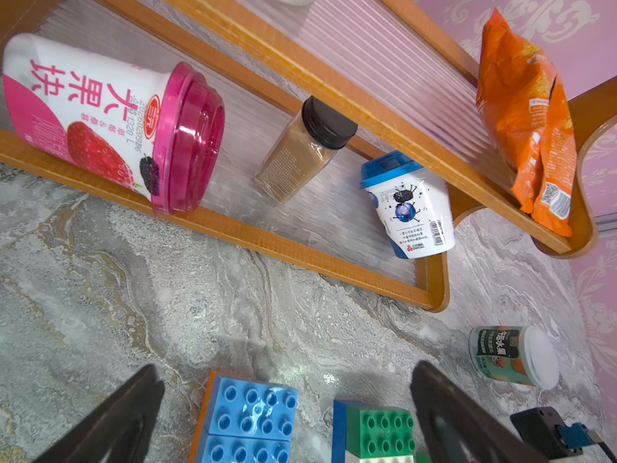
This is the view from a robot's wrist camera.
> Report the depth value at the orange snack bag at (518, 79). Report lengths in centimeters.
about 19.4 centimetres
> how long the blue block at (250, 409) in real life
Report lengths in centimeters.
about 6.5 centimetres
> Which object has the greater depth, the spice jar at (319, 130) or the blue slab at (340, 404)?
the blue slab
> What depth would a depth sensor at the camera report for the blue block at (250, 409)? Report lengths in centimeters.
about 18.6 centimetres
